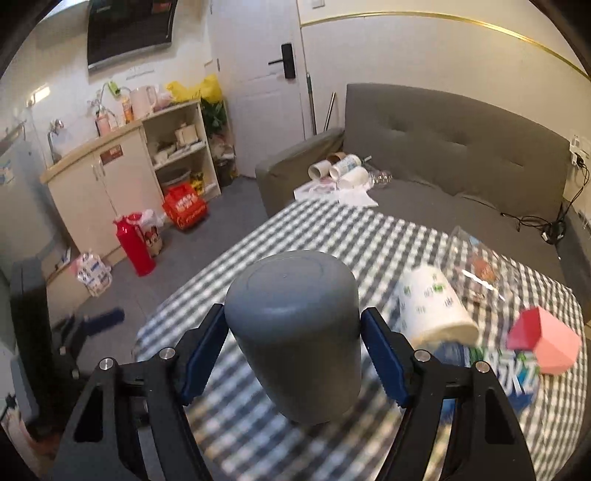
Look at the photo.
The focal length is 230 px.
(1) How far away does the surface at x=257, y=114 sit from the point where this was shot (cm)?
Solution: 149.1 centimeters
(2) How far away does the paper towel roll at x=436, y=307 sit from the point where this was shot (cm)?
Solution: 14.7 centimeters
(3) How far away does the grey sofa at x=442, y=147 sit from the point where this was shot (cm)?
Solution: 77.0 centimeters
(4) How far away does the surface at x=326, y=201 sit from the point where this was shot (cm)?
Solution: 41.6 centimeters
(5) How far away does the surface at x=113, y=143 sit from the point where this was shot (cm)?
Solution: 93.6 centimeters
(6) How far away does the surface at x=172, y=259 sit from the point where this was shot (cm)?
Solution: 119.4 centimeters
